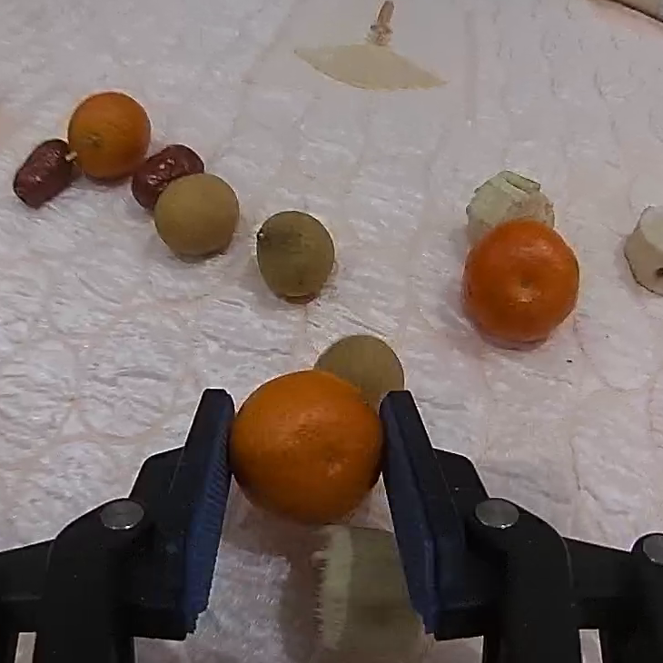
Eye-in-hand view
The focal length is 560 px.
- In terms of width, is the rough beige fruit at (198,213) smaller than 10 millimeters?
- No.
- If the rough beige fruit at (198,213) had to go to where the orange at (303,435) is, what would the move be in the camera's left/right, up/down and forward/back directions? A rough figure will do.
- Right: 32 millimeters, down: 49 millimeters, back: 67 millimeters.
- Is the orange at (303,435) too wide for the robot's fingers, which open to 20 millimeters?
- Yes.
